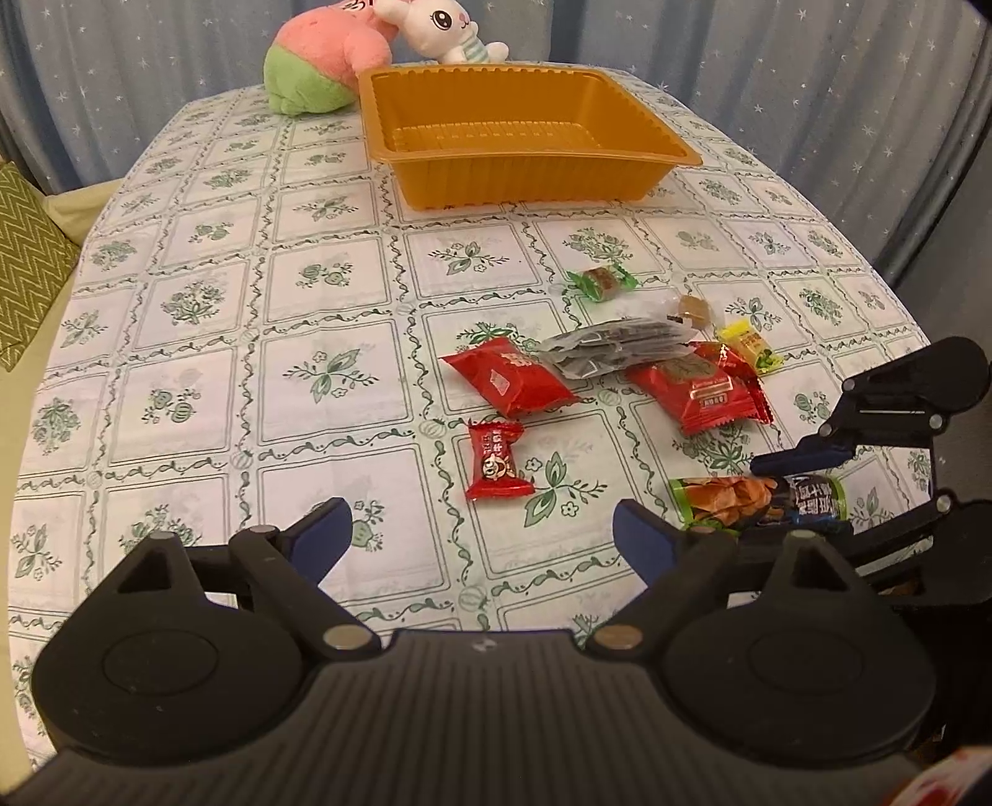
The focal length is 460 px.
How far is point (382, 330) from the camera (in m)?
0.27
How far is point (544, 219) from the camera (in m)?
0.35
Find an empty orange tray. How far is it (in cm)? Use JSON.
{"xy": [521, 155], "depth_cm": 29.3}
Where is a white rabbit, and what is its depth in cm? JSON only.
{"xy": [444, 28], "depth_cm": 42.9}
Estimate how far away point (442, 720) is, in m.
0.04
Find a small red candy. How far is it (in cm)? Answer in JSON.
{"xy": [496, 459], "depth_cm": 20.9}
